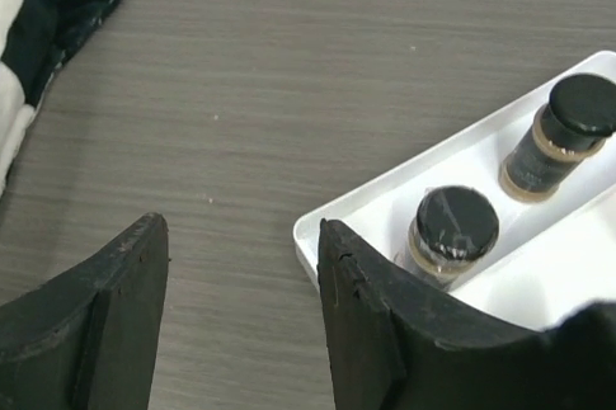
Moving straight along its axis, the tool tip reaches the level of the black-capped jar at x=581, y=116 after 12.8 cm.
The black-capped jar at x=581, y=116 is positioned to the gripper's right.
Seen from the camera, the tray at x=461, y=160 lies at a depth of 40.3 cm.
